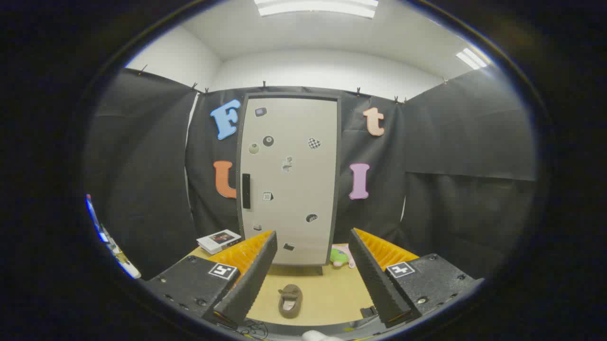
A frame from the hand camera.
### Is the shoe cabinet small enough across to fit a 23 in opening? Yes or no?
yes

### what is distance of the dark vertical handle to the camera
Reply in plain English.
The distance between the lens and the dark vertical handle is 21.6 in.

